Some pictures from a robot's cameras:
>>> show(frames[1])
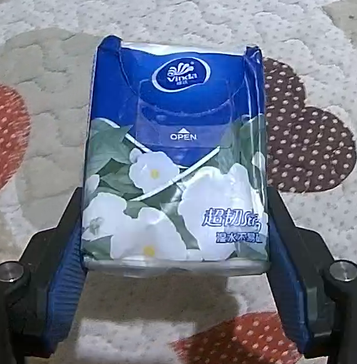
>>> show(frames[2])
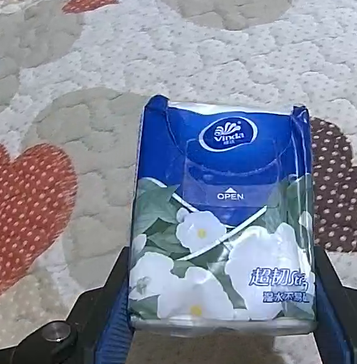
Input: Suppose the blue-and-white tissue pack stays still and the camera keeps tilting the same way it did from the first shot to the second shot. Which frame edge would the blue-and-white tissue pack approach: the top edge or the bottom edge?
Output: the bottom edge
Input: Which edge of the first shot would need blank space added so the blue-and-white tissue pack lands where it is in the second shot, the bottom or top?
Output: top
